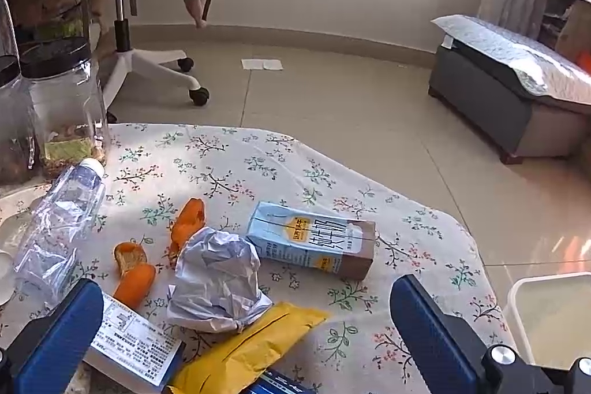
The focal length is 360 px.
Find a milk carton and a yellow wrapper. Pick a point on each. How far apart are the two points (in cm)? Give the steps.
Milk carton: at (312, 243), depth ≈ 31.2 cm
Yellow wrapper: at (249, 356), depth ≈ 21.7 cm
Gap across the image ≈ 8.3 cm
Depth gap = 31.2 - 21.7 = 9.5 cm
Straight-line distance = sqrt(gap across the image^2 + depth gap^2) = sqrt(8.3^2 + 9.5^2) = 12.6 cm
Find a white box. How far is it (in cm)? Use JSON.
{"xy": [133, 347], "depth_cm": 22.6}
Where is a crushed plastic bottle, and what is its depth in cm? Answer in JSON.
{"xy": [58, 229], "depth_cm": 30.1}
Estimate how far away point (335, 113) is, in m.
1.151
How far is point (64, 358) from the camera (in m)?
0.078
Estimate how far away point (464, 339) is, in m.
0.071
